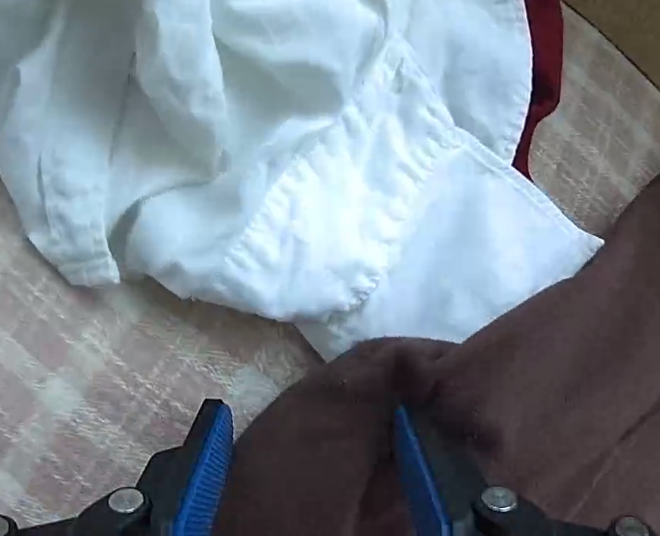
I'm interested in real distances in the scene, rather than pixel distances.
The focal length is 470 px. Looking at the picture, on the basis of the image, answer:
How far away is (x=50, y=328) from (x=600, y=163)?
0.229 metres

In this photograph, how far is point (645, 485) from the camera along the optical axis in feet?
0.459

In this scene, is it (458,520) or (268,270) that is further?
(268,270)

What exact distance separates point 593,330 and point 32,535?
0.174 m

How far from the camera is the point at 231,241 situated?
124 mm

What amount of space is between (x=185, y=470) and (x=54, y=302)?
0.309ft

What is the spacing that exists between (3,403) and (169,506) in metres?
0.107

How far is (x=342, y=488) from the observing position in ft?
0.398

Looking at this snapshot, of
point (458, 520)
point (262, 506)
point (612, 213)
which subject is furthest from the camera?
point (612, 213)

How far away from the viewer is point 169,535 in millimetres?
65

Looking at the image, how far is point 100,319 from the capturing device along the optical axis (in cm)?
14.4

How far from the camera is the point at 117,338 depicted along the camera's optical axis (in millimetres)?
144

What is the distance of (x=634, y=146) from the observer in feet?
0.601

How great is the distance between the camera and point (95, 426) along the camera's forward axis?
13.6cm

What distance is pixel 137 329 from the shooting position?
146mm

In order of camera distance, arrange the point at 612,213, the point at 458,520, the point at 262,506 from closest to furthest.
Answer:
the point at 458,520 → the point at 262,506 → the point at 612,213

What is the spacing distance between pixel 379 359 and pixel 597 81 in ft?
0.575

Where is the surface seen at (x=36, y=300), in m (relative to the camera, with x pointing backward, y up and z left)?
(-0.141, -0.011, 0.104)

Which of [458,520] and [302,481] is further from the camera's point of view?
[302,481]

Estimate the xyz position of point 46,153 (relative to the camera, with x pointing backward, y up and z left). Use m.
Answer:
(-0.120, 0.036, 0.086)

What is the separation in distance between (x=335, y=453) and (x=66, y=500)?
97 mm

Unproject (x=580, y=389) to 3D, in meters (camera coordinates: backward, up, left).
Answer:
(-0.140, -0.041, -0.087)
